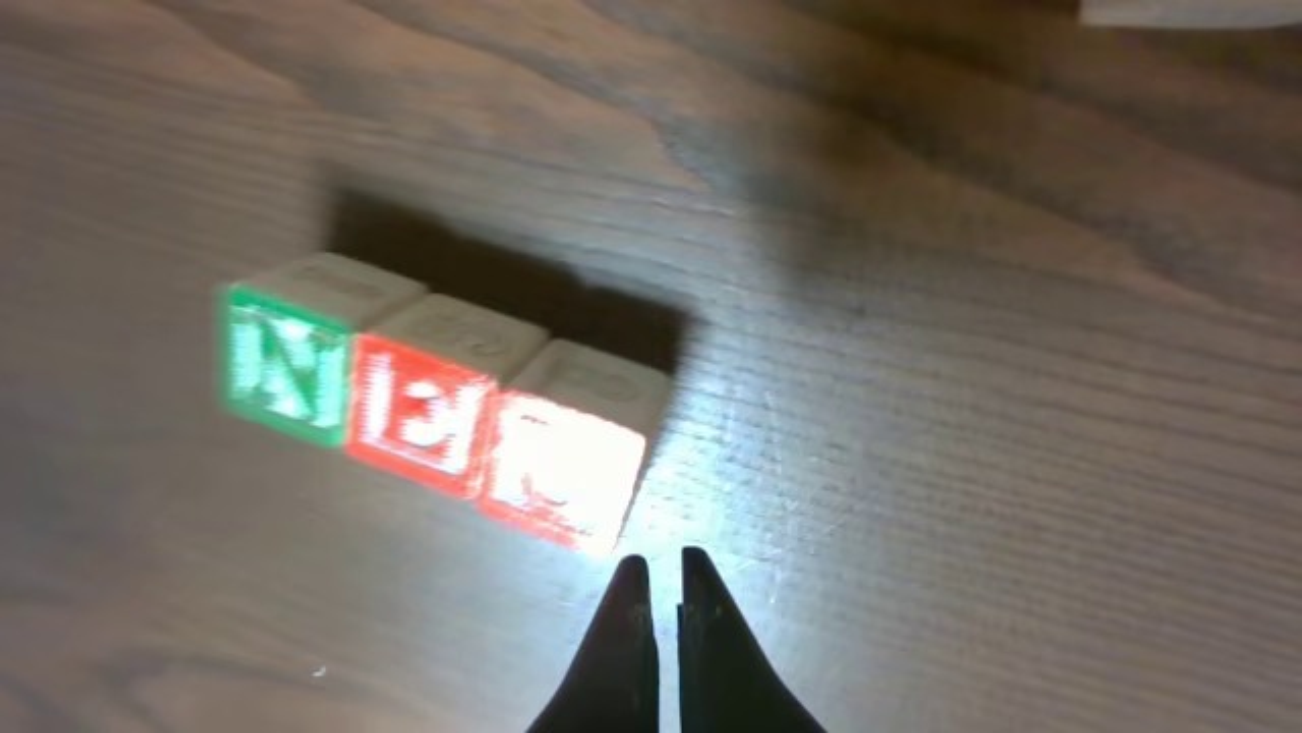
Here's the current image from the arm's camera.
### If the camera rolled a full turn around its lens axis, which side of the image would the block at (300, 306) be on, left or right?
Left

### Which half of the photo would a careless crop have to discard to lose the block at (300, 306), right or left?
Left

